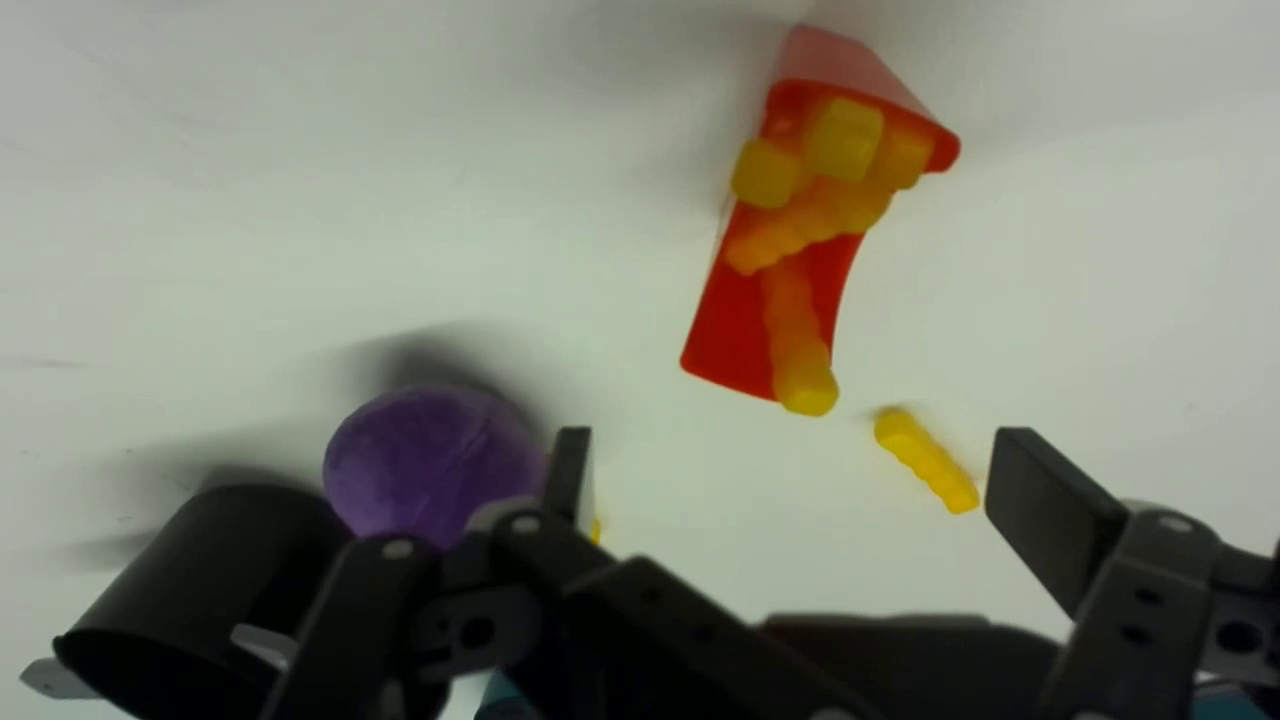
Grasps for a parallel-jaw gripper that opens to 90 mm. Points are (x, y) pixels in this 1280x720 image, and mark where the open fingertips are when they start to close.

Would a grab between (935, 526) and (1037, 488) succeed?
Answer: No

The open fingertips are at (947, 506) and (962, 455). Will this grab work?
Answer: No

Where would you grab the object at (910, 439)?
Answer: [[889, 474], [968, 435]]

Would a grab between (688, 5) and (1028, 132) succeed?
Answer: Yes

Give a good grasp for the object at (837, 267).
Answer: [[688, 185], [902, 246]]

